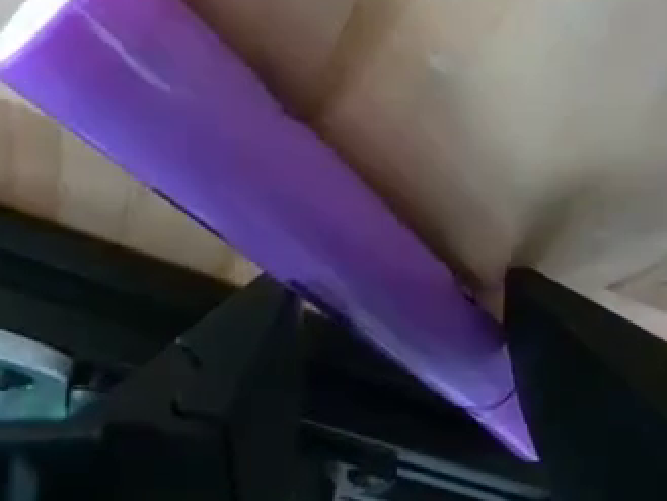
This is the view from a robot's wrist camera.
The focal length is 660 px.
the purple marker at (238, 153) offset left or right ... Left by 0.9 in.
